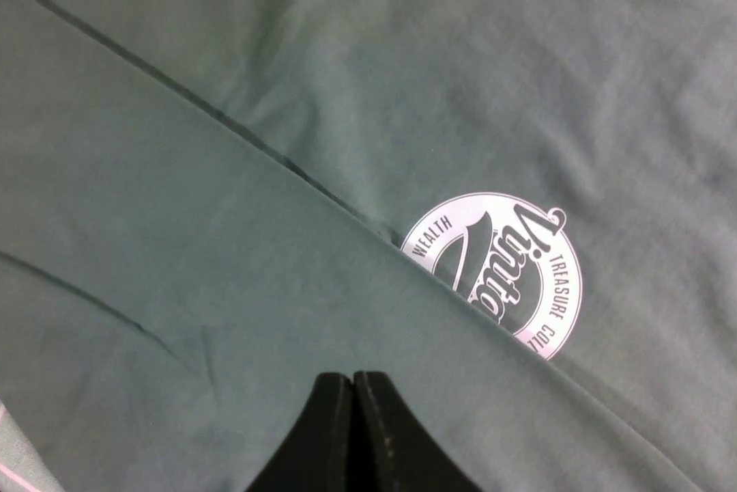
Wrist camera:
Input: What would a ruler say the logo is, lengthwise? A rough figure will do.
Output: 7 cm
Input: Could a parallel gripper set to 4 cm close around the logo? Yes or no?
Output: No
